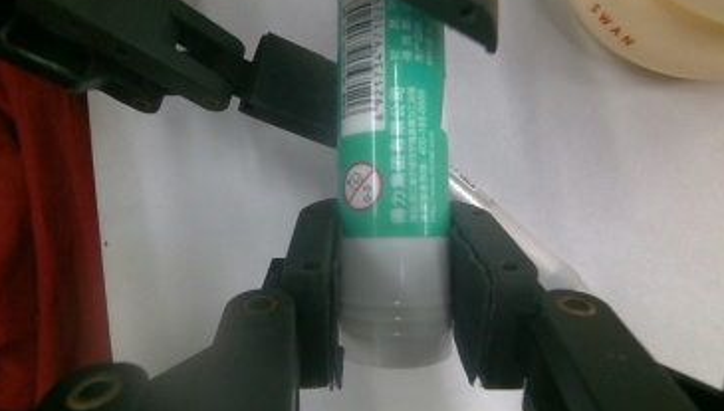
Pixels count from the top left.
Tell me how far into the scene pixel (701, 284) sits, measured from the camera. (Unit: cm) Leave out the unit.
15.1

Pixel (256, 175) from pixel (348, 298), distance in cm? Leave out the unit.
10.2

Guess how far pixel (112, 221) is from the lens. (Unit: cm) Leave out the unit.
17.0

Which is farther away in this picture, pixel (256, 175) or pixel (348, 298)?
pixel (256, 175)

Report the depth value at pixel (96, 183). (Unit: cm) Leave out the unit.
17.1

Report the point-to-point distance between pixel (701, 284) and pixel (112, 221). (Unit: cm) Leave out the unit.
22.0

